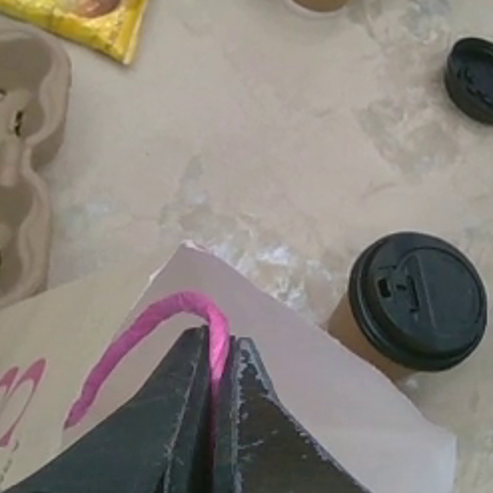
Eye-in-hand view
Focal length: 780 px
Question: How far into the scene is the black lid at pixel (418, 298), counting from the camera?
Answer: 47.0 centimetres

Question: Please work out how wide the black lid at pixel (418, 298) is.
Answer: 8.7 centimetres

